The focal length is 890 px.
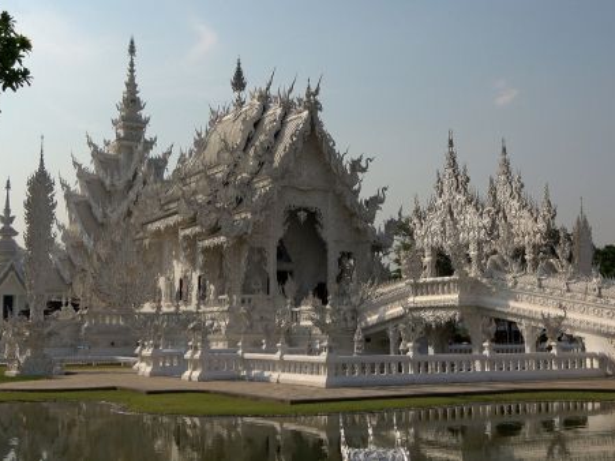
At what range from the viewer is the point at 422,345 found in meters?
25.6

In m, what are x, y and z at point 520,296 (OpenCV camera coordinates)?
(5.14, 1.60, 21.48)

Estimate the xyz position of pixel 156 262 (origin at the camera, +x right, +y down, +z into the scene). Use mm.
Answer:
(-6213, 1316, 36920)

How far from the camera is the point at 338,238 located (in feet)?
107

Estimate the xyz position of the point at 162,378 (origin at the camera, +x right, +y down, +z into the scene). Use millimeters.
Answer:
(-3113, 3188, 19367)

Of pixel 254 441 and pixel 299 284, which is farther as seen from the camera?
pixel 299 284

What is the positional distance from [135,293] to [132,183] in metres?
11.7

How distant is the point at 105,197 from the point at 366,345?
21.3 meters

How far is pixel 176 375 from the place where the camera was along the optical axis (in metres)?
20.1

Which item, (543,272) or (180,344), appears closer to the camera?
(543,272)

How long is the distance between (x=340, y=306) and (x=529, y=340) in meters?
6.11

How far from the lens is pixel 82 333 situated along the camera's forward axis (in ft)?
98.5

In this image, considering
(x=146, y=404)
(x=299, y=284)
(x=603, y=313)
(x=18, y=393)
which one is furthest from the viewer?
(x=299, y=284)

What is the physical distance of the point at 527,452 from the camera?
341 inches

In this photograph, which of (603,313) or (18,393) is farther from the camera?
(603,313)

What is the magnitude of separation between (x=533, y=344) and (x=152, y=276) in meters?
18.9

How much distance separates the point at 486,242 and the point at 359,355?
111ft

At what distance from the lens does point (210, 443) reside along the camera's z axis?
9441mm

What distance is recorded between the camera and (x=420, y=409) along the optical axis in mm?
12466

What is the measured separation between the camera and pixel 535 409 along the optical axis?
12.6m

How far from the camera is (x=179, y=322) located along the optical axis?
83.1 feet

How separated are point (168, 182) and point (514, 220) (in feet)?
73.7

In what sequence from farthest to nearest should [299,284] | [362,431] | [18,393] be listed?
[299,284] → [18,393] → [362,431]
